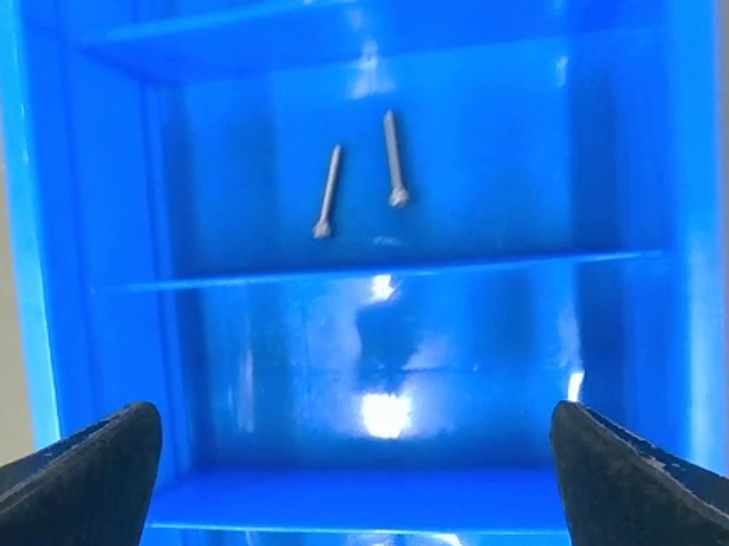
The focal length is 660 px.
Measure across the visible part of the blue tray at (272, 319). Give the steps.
Real size ≈ 19.9 cm
Endpoints: (24, 323), (721, 312)
Size in pixels = sqrt((721 - 24)^2 + (323 - 312)^2) = 697 px
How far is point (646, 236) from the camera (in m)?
0.20
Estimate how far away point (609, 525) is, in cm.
11.4
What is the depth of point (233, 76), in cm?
25.9
